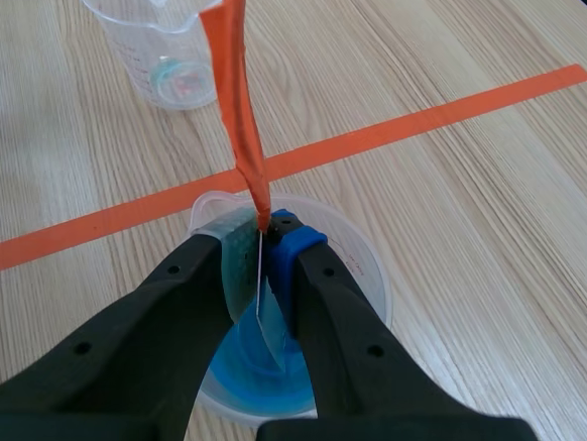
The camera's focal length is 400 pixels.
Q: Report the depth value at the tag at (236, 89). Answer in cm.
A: It's about 9.4 cm away.
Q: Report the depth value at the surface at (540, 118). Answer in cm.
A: It's about 31.3 cm away.
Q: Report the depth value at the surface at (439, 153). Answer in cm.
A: It's about 29.6 cm away.
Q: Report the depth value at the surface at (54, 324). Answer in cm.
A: It's about 23.7 cm away.
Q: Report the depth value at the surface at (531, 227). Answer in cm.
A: It's about 27.1 cm away.
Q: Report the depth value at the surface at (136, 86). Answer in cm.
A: It's about 29.3 cm away.
